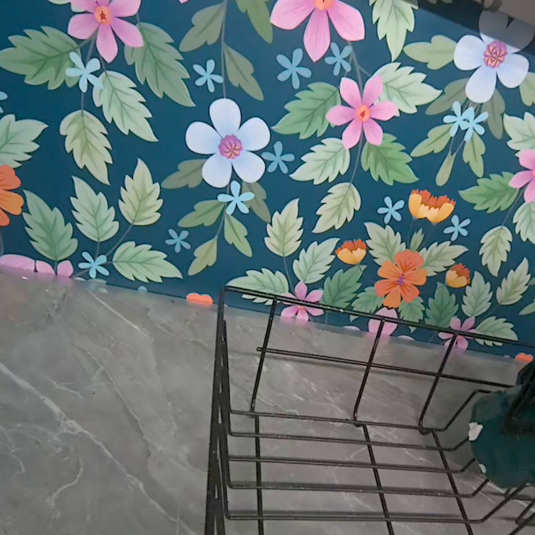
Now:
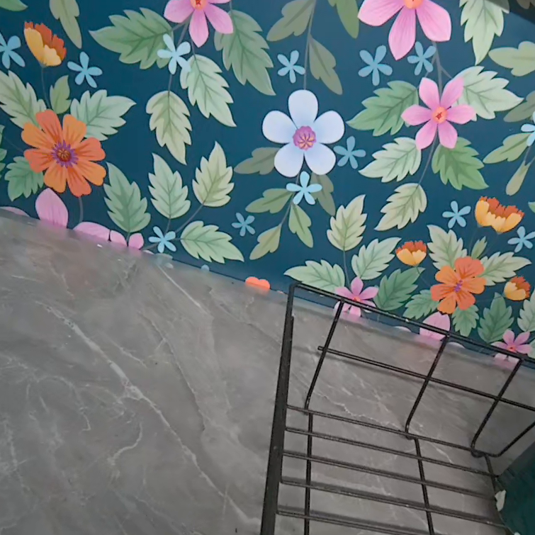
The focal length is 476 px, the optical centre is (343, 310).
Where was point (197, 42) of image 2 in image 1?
[106, 58]
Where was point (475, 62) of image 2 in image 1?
[392, 58]
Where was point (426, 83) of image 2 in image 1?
[346, 82]
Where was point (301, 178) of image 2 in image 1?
[232, 188]
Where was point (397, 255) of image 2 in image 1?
[337, 255]
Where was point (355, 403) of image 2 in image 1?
[307, 407]
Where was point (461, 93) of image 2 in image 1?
[381, 90]
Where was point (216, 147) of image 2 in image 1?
[139, 163]
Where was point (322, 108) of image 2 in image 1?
[245, 116]
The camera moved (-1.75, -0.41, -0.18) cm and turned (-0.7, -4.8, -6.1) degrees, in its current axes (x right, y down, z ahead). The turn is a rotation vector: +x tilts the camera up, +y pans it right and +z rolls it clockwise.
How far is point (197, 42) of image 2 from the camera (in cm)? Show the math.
Match in image 1: (106, 58)
Lens distortion: small, but non-square pixels can throw off triangulation
Estimated depth ≈ 47.1 cm
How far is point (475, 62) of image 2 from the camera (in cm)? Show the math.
Match in image 1: (392, 58)
Lens distortion: small, but non-square pixels can throw off triangulation
Estimated depth ≈ 48.7 cm
